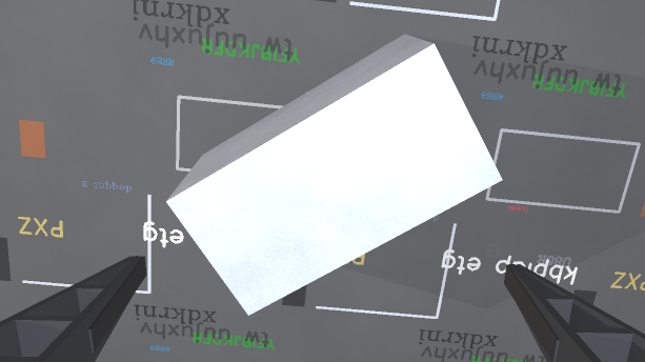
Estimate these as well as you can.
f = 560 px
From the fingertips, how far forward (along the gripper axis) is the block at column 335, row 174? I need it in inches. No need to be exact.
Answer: 3 in.
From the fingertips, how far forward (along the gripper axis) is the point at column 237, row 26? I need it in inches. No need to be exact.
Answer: 6 in.
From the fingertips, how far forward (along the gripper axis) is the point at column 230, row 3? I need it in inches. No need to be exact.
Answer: 6 in.
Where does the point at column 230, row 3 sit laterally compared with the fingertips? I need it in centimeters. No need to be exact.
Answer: 5 cm left.
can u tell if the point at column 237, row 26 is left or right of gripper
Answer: Left.
